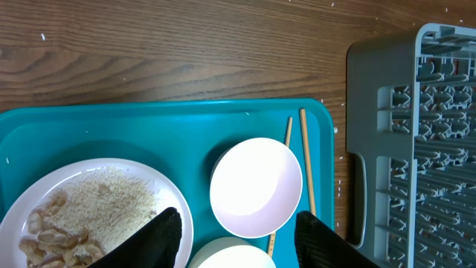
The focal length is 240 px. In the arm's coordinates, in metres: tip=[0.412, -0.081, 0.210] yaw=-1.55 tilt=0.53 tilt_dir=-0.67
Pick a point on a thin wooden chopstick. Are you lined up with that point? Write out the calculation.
Thin wooden chopstick: at (271, 241)
Where the gripper would land: (176, 151)
Offset right in the picture ≈ 0.132 m
Offset up in the picture ≈ -0.133 m
Picture right, in the arm's axes = (cos(yaw), sin(yaw)) = (cos(-1.55), sin(-1.55)) = (0.021, -1.000)
Picture up, in the arm's axes = (-sin(yaw), cos(yaw)) = (1.000, 0.021)
Move = offset right × picture right + offset up × picture up = 0.132 × (0.021, -1.000) + (-0.133) × (1.000, 0.021) = (-0.130, -0.135) m
Target = tip + move = (0.412, -0.081) + (-0.130, -0.135) = (0.282, -0.216) m
Length of the move = √((-0.130)² + (-0.135)²) = 0.187 m
Lined up (within 0.02 m)? 0.187 ≥ 0.02, so no
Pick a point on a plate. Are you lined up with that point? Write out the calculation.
Plate: at (134, 170)
Where the gripper would land: (176, 151)
Offset right in the picture ≈ -0.046 m
Offset up in the picture ≈ -0.018 m
Picture right, in the arm's axes = (cos(yaw), sin(yaw)) = (cos(-1.55), sin(-1.55)) = (0.021, -1.000)
Picture up, in the arm's axes = (-sin(yaw), cos(yaw)) = (1.000, 0.021)
Move = offset right × picture right + offset up × picture up = -0.046 × (0.021, -1.000) + (-0.018) × (1.000, 0.021) = (-0.019, 0.046) m
Target = tip + move = (0.412, -0.081) + (-0.019, 0.046) = (0.393, -0.035) m
Length of the move = √((-0.019)² + 0.046²) = 0.050 m
Lined up (within 0.02 m)? 0.050 ≥ 0.02, so no
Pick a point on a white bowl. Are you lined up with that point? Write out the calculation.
White bowl: at (256, 175)
Where the gripper would land: (176, 151)
Offset right in the picture ≈ 0.106 m
Offset up in the picture ≈ -0.034 m
Picture right, in the arm's axes = (cos(yaw), sin(yaw)) = (cos(-1.55), sin(-1.55)) = (0.021, -1.000)
Picture up, in the arm's axes = (-sin(yaw), cos(yaw)) = (1.000, 0.021)
Move = offset right × picture right + offset up × picture up = 0.106 × (0.021, -1.000) + (-0.034) × (1.000, 0.021) = (-0.032, -0.107) m
Target = tip + move = (0.412, -0.081) + (-0.032, -0.107) = (0.380, -0.188) m
Length of the move = √((-0.032)² + (-0.107)²) = 0.112 m
Lined up (within 0.02 m)? 0.112 ≥ 0.02, so no
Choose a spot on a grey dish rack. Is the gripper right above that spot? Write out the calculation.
Grey dish rack: at (412, 68)
Where the gripper would land: (176, 151)
Offset right in the picture ≈ 0.266 m
Offset up in the picture ≈ 0.105 m
Picture right, in the arm's axes = (cos(yaw), sin(yaw)) = (cos(-1.55), sin(-1.55)) = (0.021, -1.000)
Picture up, in the arm's axes = (-sin(yaw), cos(yaw)) = (1.000, 0.021)
Move = offset right × picture right + offset up × picture up = 0.266 × (0.021, -1.000) + 0.105 × (1.000, 0.021) = (0.111, -0.264) m
Target = tip + move = (0.412, -0.081) + (0.111, -0.264) = (0.523, -0.345) m
Length of the move = √(0.111² + (-0.264)²) = 0.286 m
Lined up (within 0.02 m)? 0.286 ≥ 0.02, so no
